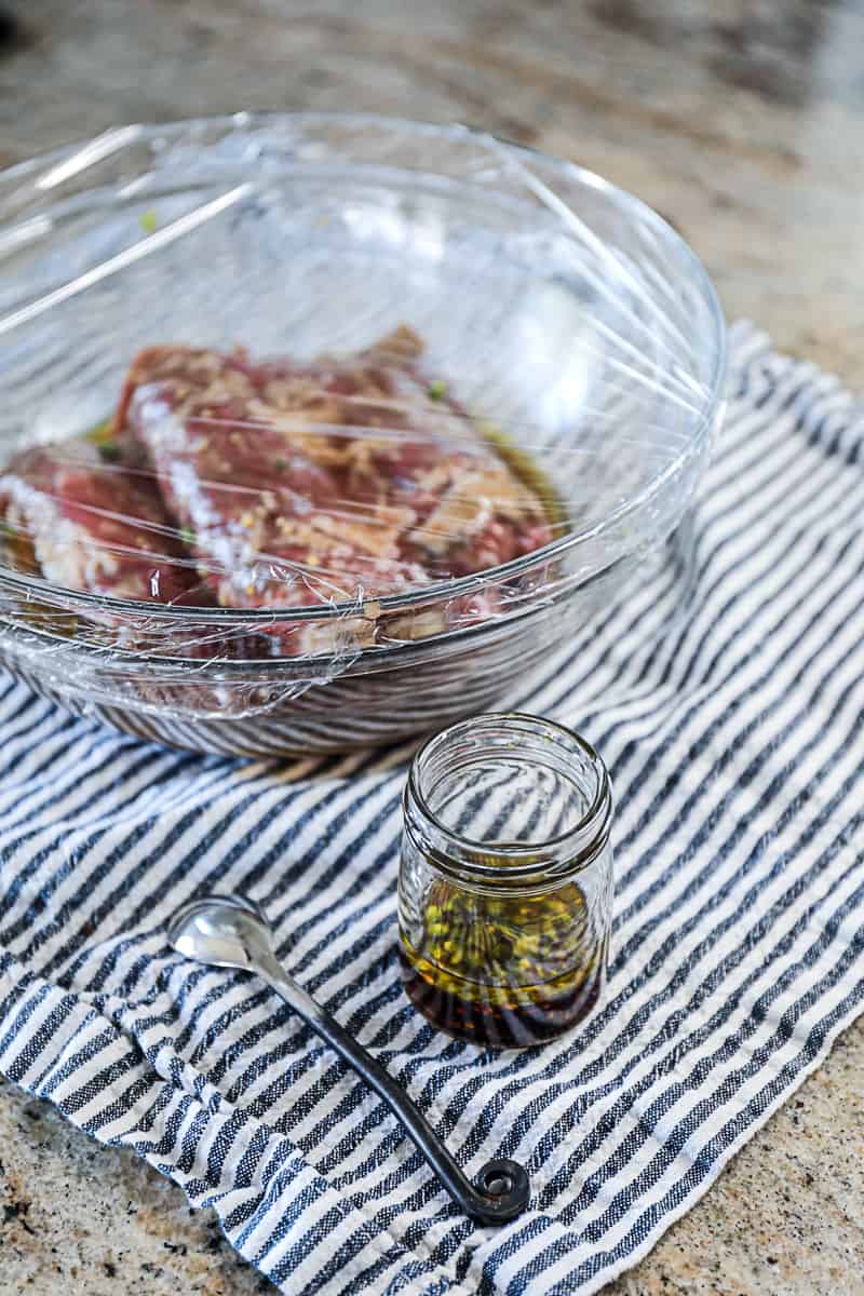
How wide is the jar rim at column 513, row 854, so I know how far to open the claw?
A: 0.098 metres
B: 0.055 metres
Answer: B
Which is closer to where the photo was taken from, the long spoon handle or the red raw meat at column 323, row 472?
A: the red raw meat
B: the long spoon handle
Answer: B
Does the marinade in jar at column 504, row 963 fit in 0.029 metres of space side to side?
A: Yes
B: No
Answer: B
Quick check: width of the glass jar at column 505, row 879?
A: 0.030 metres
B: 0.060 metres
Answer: B
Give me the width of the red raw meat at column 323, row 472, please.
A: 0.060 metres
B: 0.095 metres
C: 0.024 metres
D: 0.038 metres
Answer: B
